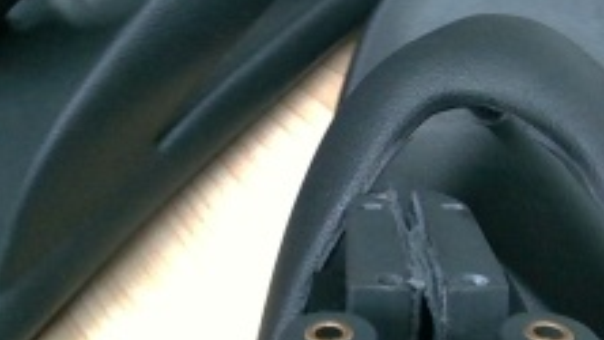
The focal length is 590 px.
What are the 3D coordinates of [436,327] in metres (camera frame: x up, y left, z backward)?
(-0.021, -0.018, -0.078)

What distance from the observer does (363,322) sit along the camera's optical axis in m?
0.073

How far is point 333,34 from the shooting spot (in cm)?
18.6

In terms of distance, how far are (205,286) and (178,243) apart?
0.018 metres

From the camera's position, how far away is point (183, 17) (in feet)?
0.497

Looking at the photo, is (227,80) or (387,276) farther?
(227,80)

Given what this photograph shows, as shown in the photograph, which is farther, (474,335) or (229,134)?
(229,134)

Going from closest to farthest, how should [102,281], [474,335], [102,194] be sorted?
[474,335]
[102,194]
[102,281]

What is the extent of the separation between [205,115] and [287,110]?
0.032m

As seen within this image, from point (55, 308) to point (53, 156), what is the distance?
4.9 cm

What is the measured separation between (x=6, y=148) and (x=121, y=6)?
2.30 inches

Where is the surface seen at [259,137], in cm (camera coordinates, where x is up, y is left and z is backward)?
(1.0, 1.3, -19.3)

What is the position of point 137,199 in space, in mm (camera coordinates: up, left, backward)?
(-9, 46, -173)

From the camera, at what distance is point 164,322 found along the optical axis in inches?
6.79

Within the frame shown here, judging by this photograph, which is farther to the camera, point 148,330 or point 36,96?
point 36,96

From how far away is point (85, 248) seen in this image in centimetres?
17.0

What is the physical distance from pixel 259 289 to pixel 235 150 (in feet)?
0.158

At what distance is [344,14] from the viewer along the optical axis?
0.609 ft

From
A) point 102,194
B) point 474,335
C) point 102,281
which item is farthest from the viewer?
point 102,281

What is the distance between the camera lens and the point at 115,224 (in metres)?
0.172

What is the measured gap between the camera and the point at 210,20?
0.157m

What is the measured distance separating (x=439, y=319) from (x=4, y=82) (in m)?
0.179

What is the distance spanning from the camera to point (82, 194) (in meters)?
0.162
